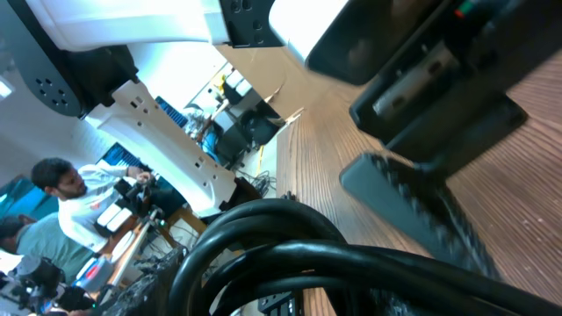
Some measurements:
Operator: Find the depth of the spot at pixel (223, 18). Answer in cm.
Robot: 20.0 cm
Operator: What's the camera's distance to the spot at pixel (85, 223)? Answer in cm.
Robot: 164.6 cm
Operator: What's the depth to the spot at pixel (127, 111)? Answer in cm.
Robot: 33.0 cm
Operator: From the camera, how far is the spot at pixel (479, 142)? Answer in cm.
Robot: 14.0 cm
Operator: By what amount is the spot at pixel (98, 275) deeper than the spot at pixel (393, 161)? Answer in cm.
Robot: 115.9 cm
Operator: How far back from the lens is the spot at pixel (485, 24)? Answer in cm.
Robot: 10.4 cm
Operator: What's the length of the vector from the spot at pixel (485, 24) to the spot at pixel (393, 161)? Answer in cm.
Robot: 6.2 cm
